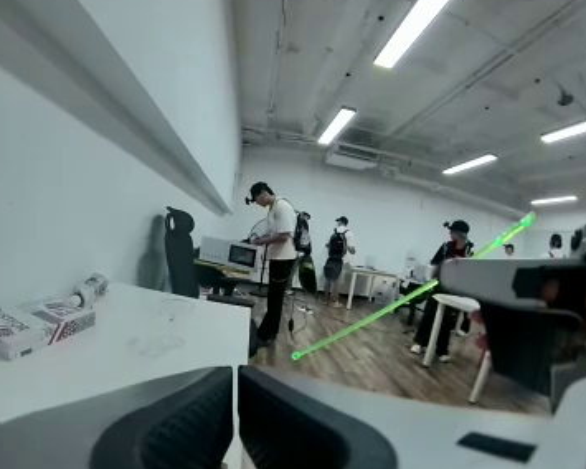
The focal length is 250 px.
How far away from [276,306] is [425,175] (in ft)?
17.01

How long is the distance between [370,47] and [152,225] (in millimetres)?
3117

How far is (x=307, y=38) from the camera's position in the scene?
2.54 metres

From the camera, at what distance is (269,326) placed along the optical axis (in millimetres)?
2395

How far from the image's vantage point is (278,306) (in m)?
2.40

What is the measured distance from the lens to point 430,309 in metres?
2.79

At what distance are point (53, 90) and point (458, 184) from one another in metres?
7.41

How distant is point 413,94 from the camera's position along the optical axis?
3520mm

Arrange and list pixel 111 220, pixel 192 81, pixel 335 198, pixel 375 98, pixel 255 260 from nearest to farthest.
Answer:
1. pixel 111 220
2. pixel 192 81
3. pixel 255 260
4. pixel 375 98
5. pixel 335 198

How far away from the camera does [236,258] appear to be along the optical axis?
2270 millimetres

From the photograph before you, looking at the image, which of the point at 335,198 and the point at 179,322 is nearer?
the point at 179,322

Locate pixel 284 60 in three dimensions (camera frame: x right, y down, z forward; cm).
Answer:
(-1.2, -227.0, 292.0)

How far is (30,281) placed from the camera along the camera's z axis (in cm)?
42.1

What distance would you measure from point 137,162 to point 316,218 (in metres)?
4.55

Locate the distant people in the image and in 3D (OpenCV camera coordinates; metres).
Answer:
(278,248), at (-0.138, 0.134, 2.389)

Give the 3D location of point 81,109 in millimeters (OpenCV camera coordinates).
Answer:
(-634, -407, 551)

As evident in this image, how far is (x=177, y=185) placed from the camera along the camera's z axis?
168.6 cm

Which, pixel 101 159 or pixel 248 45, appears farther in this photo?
pixel 248 45
